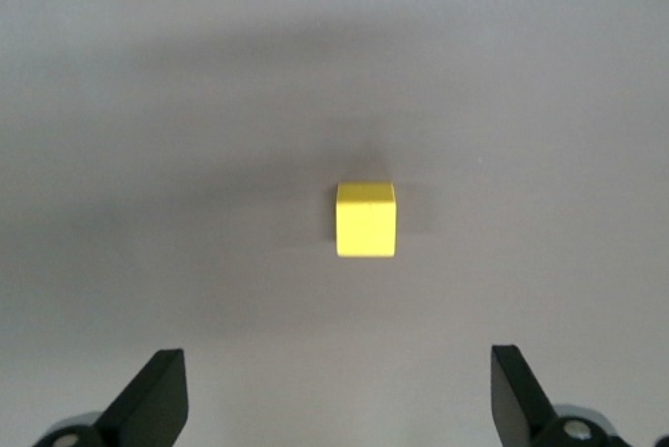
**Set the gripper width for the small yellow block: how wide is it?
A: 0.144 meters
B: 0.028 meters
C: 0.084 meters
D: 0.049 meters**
D

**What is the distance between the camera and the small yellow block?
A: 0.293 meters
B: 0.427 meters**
B

